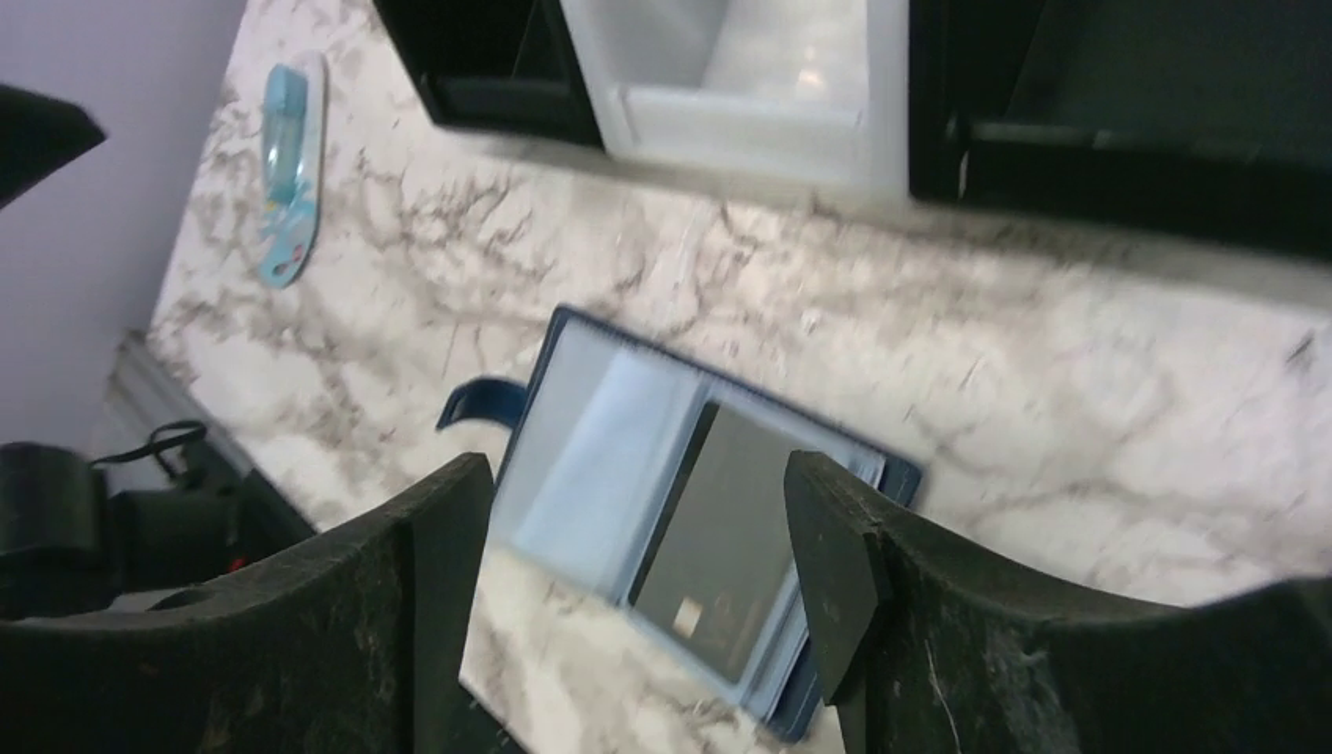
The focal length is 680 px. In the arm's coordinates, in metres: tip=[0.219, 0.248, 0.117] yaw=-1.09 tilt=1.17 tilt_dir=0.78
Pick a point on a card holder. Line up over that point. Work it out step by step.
Card holder: pixel (625, 417)
Going straight down, the gripper lands at: (820, 484)
Offset right in the image: about -0.068 m
Offset up in the image: about 0.026 m
Image right, in the arm's axes = (cos(yaw), sin(yaw)) = (cos(-1.09), sin(-1.09)) = (0.462, -0.887)
Image up, in the arm's axes = (-sin(yaw), cos(yaw)) = (0.887, 0.462)
Move = offset right * image right + offset up * image up = -0.068 * (0.462, -0.887) + 0.026 * (0.887, 0.462) = (-0.008, 0.072) m
Goal = tip + move = (0.219, 0.248) + (-0.008, 0.072) = (0.211, 0.320) m
Length of the move = sqrt((-0.008)^2 + 0.072^2) = 0.072 m
Lined up before the move (within 0.02 m)? 0.072 >= 0.02, so no
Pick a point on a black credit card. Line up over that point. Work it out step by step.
Black credit card: pixel (706, 589)
Going straight down, the gripper lands at: (820, 484)
Offset right in the image: about -0.039 m
Offset up in the image: about -0.036 m
Image right, in the arm's axes = (cos(yaw), sin(yaw)) = (cos(-1.09), sin(-1.09)) = (0.462, -0.887)
Image up, in the arm's axes = (-sin(yaw), cos(yaw)) = (0.887, 0.462)
Move = offset right * image right + offset up * image up = -0.039 * (0.462, -0.887) + (-0.036) * (0.887, 0.462) = (-0.050, 0.018) m
Goal = tip + move = (0.219, 0.248) + (-0.050, 0.018) = (0.169, 0.266) m
Length of the move = sqrt((-0.050)^2 + 0.018^2) = 0.053 m
Lined up before the move (within 0.02 m)? 0.053 >= 0.02, so no
